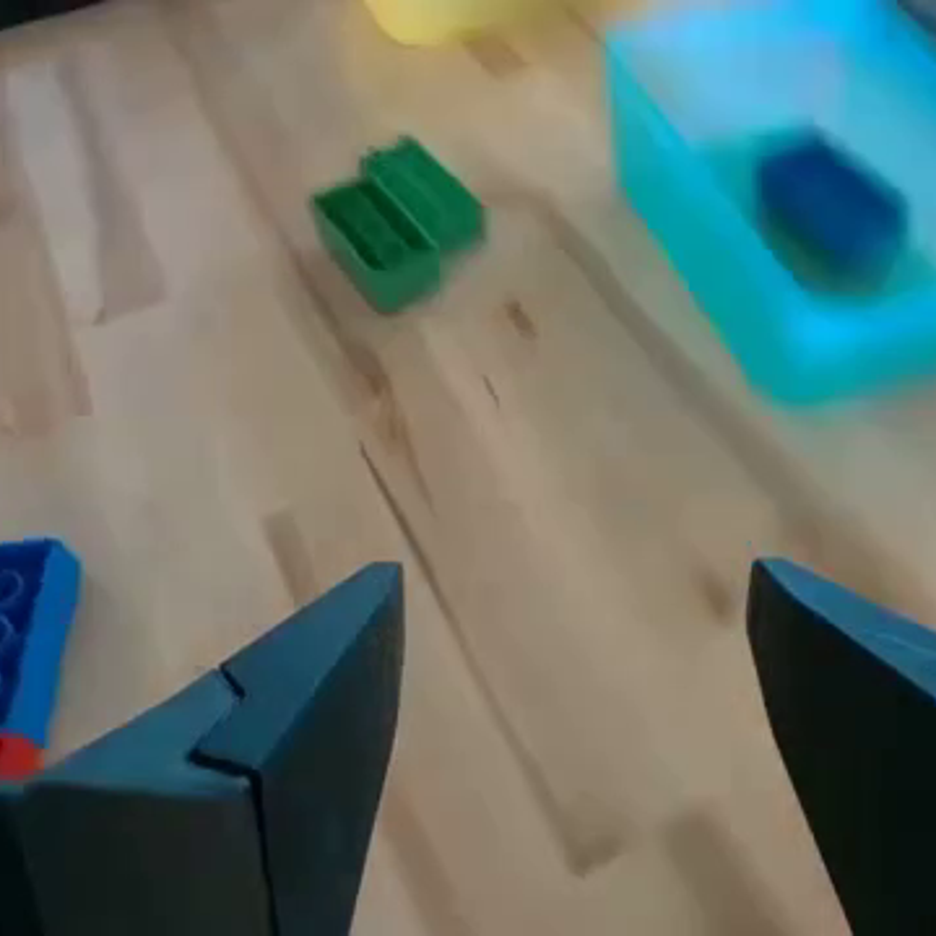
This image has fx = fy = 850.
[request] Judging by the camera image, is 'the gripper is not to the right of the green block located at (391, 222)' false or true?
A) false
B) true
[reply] A)
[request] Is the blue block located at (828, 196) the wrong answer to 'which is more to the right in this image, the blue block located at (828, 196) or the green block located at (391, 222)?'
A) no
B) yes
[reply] A)
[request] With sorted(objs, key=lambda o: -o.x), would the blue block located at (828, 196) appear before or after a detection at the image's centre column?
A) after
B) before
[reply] B)
